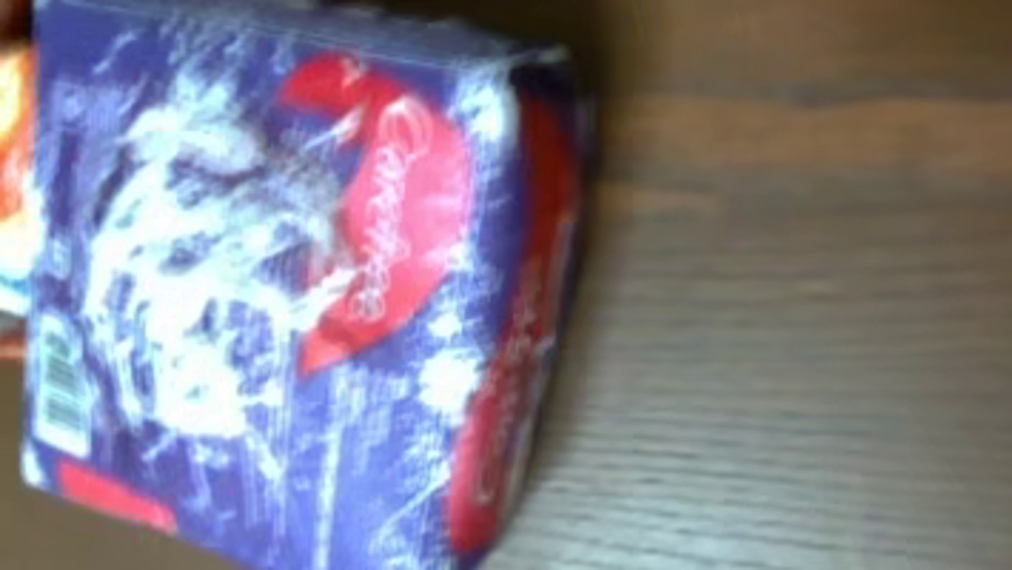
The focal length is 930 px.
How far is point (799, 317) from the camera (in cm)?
19.9
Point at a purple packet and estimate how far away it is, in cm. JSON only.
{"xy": [309, 155], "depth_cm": 17.4}
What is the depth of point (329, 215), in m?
0.175
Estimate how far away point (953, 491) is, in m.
0.194
